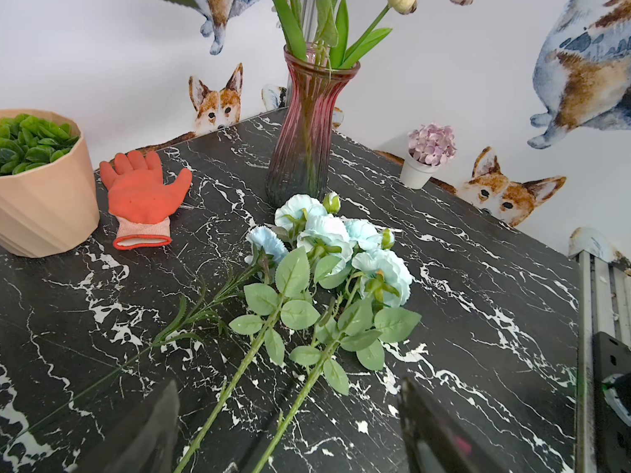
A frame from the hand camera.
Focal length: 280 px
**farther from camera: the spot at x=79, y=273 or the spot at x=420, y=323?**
The spot at x=420, y=323.

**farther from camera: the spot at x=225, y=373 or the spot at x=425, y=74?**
The spot at x=425, y=74.

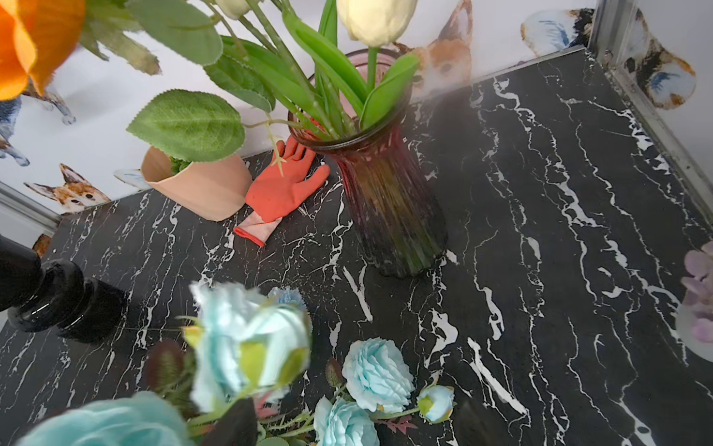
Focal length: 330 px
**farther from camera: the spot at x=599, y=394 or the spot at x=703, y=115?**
The spot at x=703, y=115.

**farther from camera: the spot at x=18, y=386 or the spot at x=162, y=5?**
The spot at x=18, y=386.

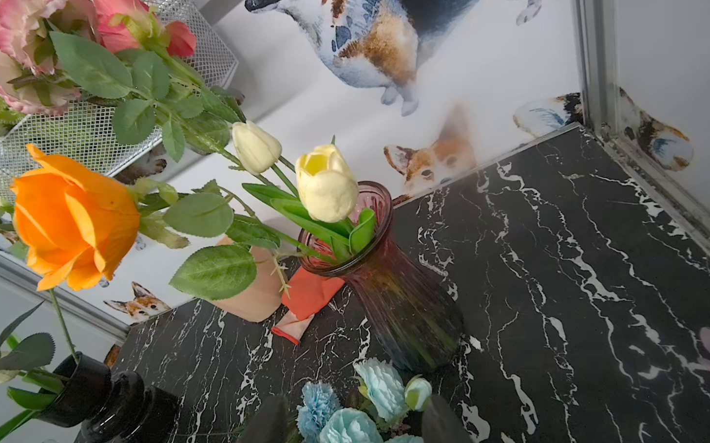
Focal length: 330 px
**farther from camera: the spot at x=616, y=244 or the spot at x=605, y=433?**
The spot at x=616, y=244.

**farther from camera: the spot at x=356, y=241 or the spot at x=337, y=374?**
The spot at x=337, y=374.

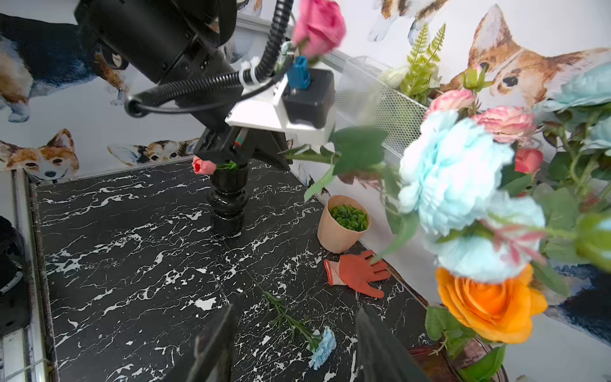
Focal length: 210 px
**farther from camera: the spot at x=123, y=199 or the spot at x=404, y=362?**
The spot at x=123, y=199.

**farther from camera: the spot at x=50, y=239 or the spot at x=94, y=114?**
The spot at x=94, y=114.

